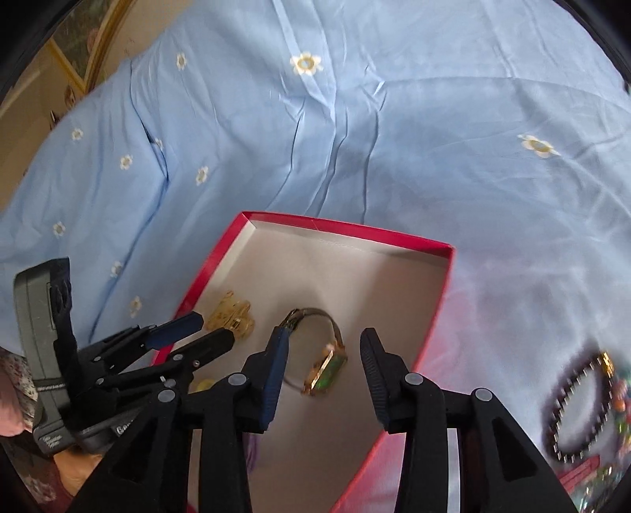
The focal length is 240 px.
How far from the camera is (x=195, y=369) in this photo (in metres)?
0.131

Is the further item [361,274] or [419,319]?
[361,274]

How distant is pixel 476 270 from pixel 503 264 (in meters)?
0.022

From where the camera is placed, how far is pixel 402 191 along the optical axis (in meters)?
0.202

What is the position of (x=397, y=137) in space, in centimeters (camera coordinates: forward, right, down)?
(24.4, 9.0, -15.7)

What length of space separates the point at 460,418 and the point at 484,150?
0.237 m

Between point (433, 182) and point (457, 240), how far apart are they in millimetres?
61

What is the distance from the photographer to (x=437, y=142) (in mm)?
211

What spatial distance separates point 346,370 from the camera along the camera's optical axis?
5.87 inches

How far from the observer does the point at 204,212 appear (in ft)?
1.238

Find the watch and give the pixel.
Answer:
(322,355)

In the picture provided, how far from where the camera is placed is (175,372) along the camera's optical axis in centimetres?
11.4

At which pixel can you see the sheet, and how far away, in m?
(394, 118), 0.257 m

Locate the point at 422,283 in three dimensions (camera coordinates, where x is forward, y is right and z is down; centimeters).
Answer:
(15.5, 6.9, 0.9)

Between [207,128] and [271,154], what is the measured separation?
0.695 feet

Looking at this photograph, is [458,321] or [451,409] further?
[458,321]

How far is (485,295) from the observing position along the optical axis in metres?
0.134

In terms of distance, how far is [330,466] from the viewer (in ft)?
0.382

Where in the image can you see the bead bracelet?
[578, 407]

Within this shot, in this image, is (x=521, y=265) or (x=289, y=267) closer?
(x=521, y=265)
